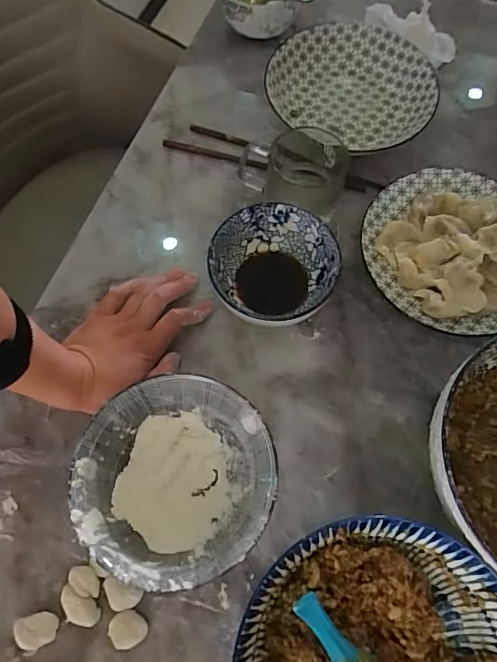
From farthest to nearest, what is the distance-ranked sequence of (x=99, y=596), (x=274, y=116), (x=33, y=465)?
(x=274, y=116) > (x=33, y=465) > (x=99, y=596)

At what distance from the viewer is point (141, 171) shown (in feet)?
1.888

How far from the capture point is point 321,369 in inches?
19.17

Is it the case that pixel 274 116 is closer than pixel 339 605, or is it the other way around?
pixel 339 605

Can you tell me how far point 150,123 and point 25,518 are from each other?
45.8cm

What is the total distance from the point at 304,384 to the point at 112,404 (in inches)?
7.40

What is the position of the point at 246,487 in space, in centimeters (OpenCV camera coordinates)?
(-0.2, 13.3, 41.2)

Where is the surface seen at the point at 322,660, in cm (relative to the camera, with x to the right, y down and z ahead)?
(5.2, 23.0, 33.8)

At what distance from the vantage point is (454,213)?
53.1 cm

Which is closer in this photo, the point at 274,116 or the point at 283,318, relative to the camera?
the point at 283,318

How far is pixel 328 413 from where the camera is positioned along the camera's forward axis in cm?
47.3

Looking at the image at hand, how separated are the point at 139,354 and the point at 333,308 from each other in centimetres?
20.5

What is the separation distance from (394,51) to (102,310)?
48.5 centimetres

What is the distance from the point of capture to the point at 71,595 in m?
0.398

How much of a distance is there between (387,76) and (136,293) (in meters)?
0.430

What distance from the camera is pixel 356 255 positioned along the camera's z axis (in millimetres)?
534

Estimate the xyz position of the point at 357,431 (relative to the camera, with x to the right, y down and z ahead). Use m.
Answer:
(0.105, 0.097, 0.468)

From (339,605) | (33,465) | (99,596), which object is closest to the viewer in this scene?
(339,605)

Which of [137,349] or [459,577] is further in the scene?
[137,349]

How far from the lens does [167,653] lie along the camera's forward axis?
396 millimetres

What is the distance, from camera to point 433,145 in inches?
24.05

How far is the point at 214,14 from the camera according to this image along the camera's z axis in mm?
635

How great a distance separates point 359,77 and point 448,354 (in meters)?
0.381
